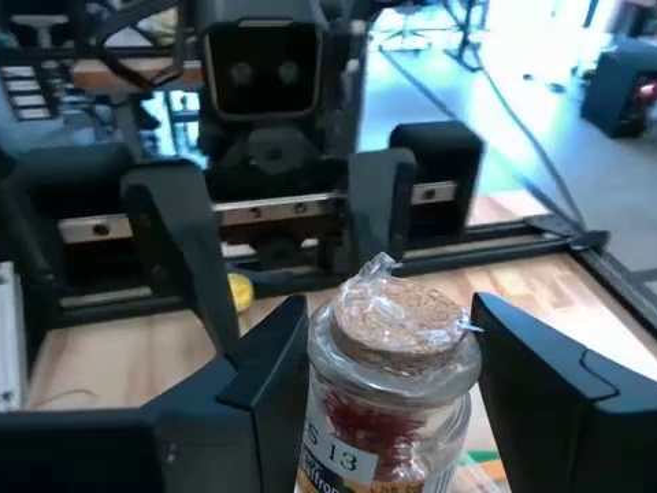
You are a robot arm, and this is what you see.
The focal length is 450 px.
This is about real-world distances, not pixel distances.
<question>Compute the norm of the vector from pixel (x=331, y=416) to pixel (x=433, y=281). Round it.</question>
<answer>0.56 m</answer>
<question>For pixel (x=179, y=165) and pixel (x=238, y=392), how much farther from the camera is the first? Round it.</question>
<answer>0.10 m</answer>
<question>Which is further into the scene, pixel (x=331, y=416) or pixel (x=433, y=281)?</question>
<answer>pixel (x=433, y=281)</answer>
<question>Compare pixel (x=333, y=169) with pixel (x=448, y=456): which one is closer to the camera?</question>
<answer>pixel (x=448, y=456)</answer>
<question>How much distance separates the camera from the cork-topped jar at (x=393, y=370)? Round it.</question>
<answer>0.08 m</answer>
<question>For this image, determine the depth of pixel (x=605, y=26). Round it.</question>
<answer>4.12 m</answer>
